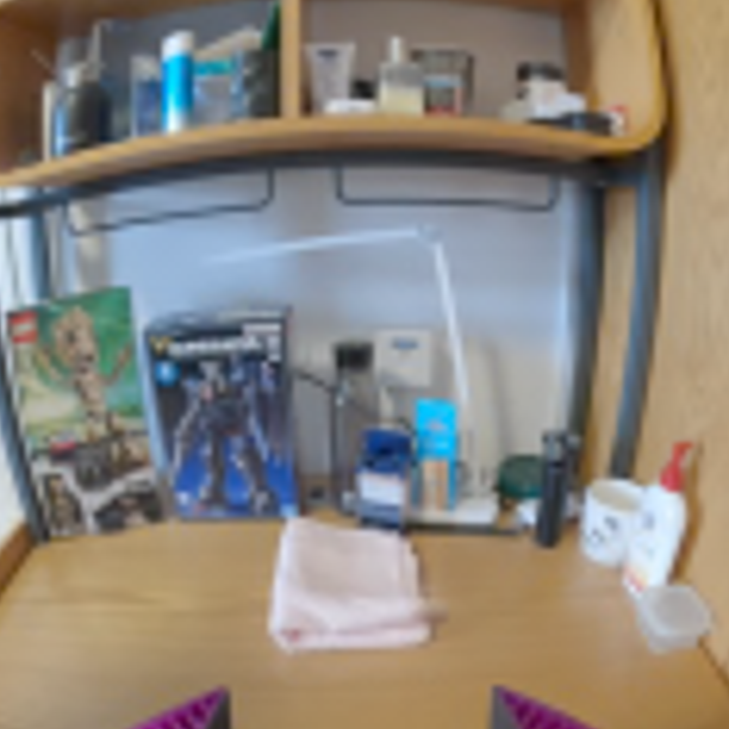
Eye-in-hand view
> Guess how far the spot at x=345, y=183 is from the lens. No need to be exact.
0.83 m
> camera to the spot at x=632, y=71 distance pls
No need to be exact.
0.55 m
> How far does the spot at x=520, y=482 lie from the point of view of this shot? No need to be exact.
0.82 m
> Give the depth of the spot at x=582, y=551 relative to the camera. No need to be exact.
0.69 m
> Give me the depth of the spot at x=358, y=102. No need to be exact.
0.56 m
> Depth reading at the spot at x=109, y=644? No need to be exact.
0.52 m
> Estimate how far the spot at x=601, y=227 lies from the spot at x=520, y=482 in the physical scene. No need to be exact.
0.43 m
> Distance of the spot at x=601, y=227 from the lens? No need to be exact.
0.79 m
